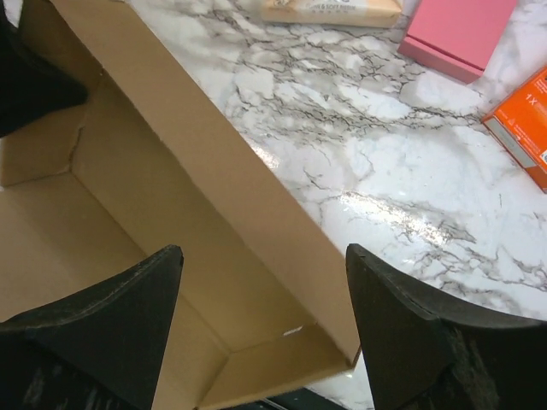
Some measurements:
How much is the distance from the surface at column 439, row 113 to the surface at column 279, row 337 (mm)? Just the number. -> 267
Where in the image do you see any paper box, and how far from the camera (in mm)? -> column 171, row 128, 179 mm
